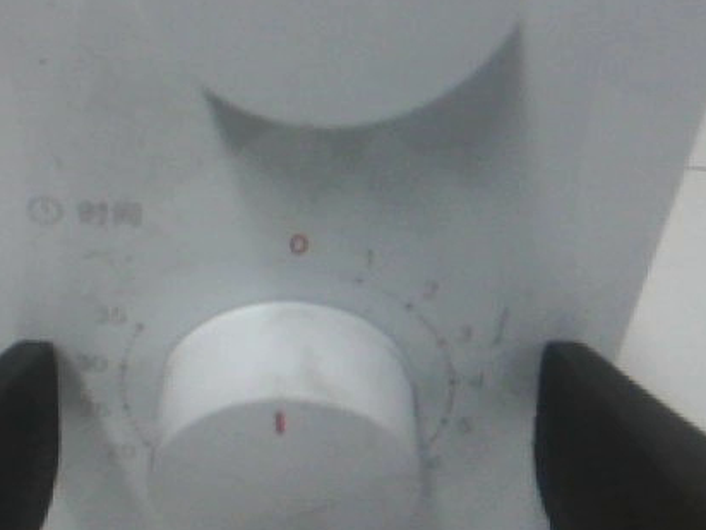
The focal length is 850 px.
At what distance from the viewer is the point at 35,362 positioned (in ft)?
0.348

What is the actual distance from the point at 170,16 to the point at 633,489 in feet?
0.229

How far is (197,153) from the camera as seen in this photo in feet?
0.336

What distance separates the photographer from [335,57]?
3.06 inches

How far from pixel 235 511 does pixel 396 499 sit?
0.071ft

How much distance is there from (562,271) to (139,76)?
61mm

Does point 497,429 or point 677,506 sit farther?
point 497,429

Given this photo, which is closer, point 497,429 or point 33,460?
point 33,460

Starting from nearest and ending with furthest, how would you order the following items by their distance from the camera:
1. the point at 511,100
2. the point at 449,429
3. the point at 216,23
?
the point at 216,23, the point at 511,100, the point at 449,429

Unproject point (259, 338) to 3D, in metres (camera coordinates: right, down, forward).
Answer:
(-0.012, 0.010, 0.113)

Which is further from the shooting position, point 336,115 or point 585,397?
point 585,397

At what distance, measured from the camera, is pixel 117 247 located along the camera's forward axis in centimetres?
11.1

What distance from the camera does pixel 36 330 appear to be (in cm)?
11.9

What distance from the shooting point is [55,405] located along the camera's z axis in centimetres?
11.6

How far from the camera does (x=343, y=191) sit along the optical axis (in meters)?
0.107

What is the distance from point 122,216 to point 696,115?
0.233ft

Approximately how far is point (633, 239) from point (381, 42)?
0.053m

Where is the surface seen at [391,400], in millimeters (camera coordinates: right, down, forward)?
(5, 17, 114)

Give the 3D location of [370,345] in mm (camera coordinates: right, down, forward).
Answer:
(2, 11, 117)

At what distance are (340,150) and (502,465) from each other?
0.064 metres

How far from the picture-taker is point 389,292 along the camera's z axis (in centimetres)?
11.8

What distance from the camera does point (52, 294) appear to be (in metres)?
0.115

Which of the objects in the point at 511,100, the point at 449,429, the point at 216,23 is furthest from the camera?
the point at 449,429
